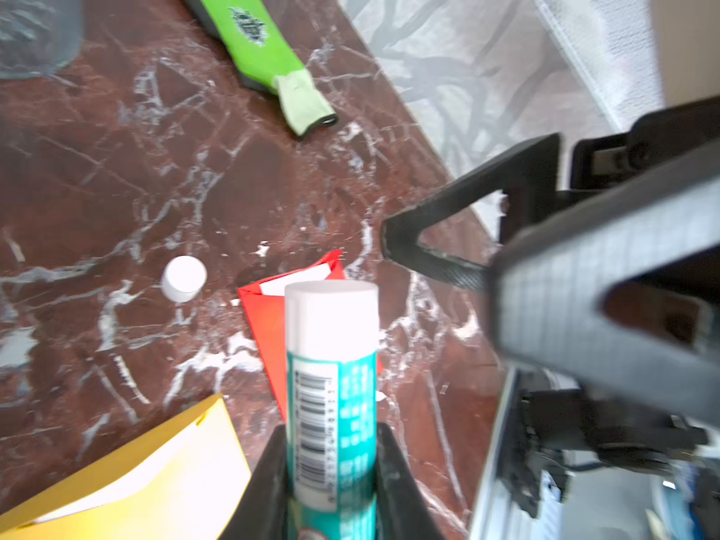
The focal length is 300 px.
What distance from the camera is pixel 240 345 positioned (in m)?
0.215

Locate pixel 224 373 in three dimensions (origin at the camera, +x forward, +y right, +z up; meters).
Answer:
(0.202, -0.094, -0.067)

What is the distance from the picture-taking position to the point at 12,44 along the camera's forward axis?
6.53 inches

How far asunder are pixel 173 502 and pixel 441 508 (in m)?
0.231

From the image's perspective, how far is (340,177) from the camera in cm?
35.6

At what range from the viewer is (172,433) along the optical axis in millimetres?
158

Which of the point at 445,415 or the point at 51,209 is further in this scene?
the point at 445,415

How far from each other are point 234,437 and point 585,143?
0.781 ft

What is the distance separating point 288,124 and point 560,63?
1.446ft

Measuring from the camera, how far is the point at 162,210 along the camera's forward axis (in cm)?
21.1

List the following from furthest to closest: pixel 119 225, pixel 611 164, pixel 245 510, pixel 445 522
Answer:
pixel 445 522, pixel 119 225, pixel 611 164, pixel 245 510

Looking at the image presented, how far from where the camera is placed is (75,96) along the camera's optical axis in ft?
0.647

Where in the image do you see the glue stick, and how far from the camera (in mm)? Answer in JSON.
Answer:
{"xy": [330, 374], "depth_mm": 65}

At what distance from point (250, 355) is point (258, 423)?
0.144 ft

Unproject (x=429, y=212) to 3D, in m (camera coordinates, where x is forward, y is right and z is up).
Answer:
(0.123, 0.027, 0.021)

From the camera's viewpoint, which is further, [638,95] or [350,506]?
[638,95]

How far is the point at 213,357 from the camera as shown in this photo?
7.90 inches

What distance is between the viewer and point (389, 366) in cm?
30.3
